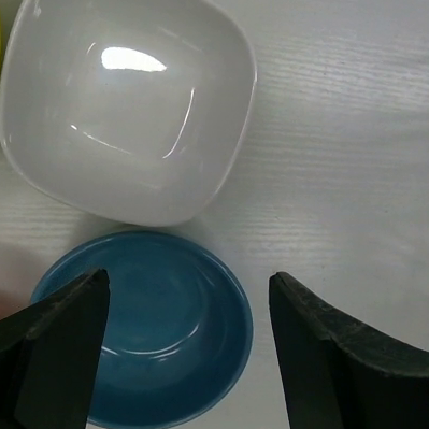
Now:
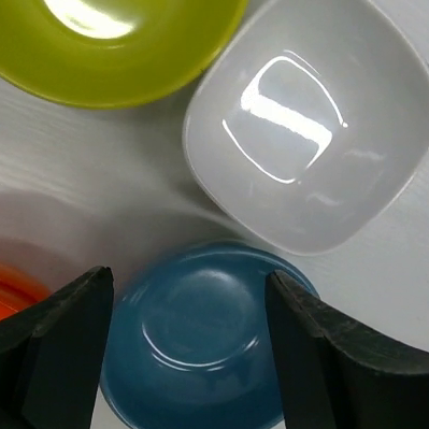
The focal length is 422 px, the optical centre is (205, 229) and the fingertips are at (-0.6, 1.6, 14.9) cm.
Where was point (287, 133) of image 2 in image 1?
[145, 111]
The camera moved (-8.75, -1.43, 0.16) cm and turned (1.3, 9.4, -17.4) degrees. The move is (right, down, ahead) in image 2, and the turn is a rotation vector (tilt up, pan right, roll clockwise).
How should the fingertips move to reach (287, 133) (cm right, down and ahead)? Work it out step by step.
Match in image 1: (145, 111)
Lens distortion: small
Without the rotation = (145, 111) rotated by (-1.3, -9.4, 17.4) degrees = (112, 94)
Shift in x = 112 - 287 = -175 px
Pixels from centre = 112 - 205 = -93 px
Depth = (focal length * move right - pixels from centre * move ahead) / shift = (422 * (-8.75) - (-93) * 0.16) / (-175) = (-3692.5 - (-14.88)) / (-175) = -3677.62 / (-175) = 21.0 cm
Right of the camera = (x - centre x) * depth / focal length = (287 - 205) * 21.0 / 422 = 4.1 cm
Down from the camera = (y - centre y) * depth / focal length = (133 - 229) * 21.0 / 422 = -4.8 cm
Offset = (right, down, depth) - fingertips = (4.1, -4.8, 21.0) - (-0.6, 1.6, 14.9) = (4.7, -6.4, 6.1) cm
Would closing now pinch that exact spot? no
